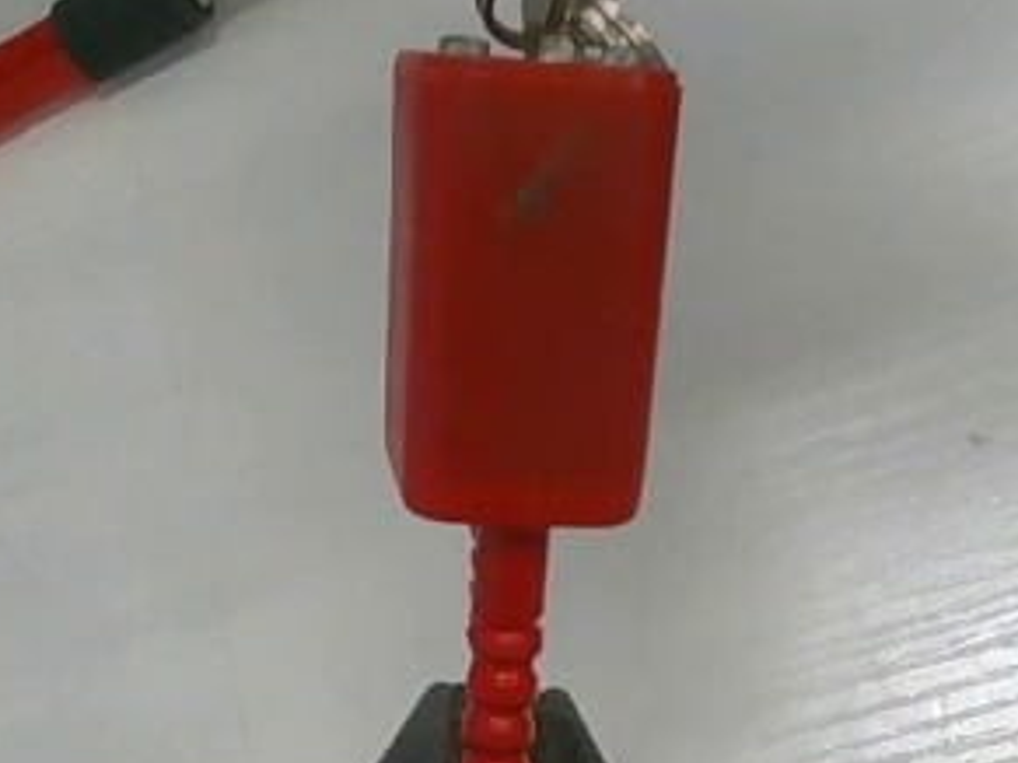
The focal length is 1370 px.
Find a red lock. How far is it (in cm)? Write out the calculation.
Position in the image: (529, 166)
Edges: (511, 527), (539, 63)
Size in pixels = sqrt((539 - 511)^2 + (527 - 63)^2) = 465 px
True size ≈ 3.0 cm
Depth = focal length * true size / size in pixels = 1370 * 3.0 / 465 = 8.8 cm
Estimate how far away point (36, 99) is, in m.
0.26
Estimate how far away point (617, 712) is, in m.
0.21
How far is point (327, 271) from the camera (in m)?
0.24
